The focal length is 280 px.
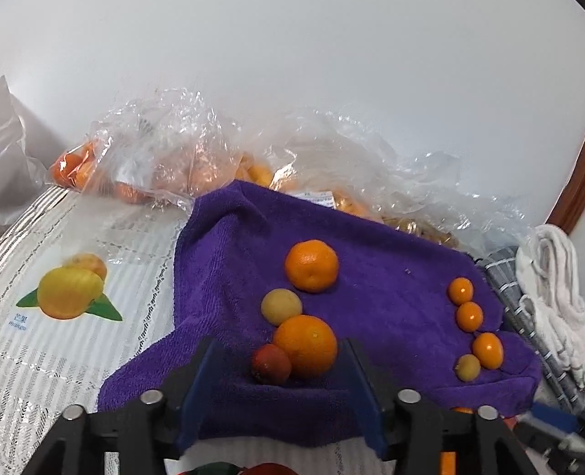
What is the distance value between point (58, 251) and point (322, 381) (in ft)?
0.745

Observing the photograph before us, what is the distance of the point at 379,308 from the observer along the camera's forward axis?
0.240 meters

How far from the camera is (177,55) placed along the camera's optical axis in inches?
11.55

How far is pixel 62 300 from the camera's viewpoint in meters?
0.142

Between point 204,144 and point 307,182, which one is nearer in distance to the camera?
point 204,144

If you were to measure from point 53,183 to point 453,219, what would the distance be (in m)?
0.501

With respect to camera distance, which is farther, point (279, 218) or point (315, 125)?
point (315, 125)

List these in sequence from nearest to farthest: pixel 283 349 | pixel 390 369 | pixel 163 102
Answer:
1. pixel 283 349
2. pixel 390 369
3. pixel 163 102

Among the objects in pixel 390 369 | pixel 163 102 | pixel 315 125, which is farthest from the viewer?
pixel 315 125

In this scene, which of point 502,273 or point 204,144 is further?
point 502,273

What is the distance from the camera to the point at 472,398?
14.8 cm

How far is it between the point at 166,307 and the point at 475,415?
0.183 metres

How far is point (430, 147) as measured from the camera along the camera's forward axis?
0.393 meters

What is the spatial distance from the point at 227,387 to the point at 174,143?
240mm

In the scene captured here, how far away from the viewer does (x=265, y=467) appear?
4.30 inches

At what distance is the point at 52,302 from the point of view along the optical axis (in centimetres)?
13.7

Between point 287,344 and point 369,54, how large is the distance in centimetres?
37.0

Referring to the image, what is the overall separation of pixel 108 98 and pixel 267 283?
0.360 metres

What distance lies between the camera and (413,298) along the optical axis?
27.2 centimetres

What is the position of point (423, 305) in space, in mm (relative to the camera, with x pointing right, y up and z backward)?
(139, -69, -267)

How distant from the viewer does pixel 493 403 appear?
0.165 metres

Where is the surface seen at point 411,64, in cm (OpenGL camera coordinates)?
(17.0, 25.2, -32.1)

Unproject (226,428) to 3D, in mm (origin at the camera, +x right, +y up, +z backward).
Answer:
(-33, -95, -114)
